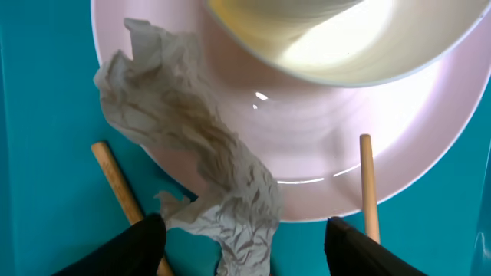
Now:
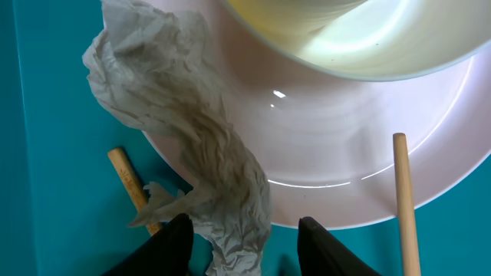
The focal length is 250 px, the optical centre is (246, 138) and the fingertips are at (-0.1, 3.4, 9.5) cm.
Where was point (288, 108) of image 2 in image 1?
[268, 109]
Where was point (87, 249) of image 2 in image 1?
[66, 239]
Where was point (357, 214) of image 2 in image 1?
[328, 207]
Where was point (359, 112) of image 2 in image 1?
[333, 114]
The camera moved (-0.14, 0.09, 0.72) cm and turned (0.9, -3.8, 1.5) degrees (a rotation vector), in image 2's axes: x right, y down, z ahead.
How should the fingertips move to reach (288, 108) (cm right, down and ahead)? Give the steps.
In image 1: (268, 109)
Lens distortion: small
Corrected for the turn = (268, 109) rotated by (-0.9, 3.8, -1.5) degrees = (284, 112)
Parallax in x = 284 - 288 = -4 px, too small to triangulate
Depth by eye ≈ 12.3 cm
Right of the camera = (x - centre x) * depth / focal length = (288 - 246) * 12.3 / 250 = 2.1 cm
Down from the camera = (y - centre y) * depth / focal length = (108 - 138) * 12.3 / 250 = -1.5 cm
Offset = (right, down, depth) - fingertips = (2.1, -1.5, 12.3) - (-0.1, 3.4, 9.5) = (2.2, -4.9, 2.8) cm
Would closing now pinch that exact spot? no
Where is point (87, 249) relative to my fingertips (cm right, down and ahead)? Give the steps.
In image 1: (66, 239)
Lens distortion: small
Corrected for the turn = (66, 239) rotated by (-0.9, 3.8, -1.5) degrees = (92, 243)
Parallax in y = 243 - 249 = -6 px, too small to triangulate
Depth by eye ≈ 13.3 cm
Right of the camera ≈ -8.6 cm
Down from the camera ≈ 6.0 cm
Offset = (right, down, depth) - fingertips = (-8.6, 6.0, 13.3) - (-0.1, 3.4, 9.5) = (-8.5, 2.6, 3.8) cm
Would closing now pinch that exact spot? no
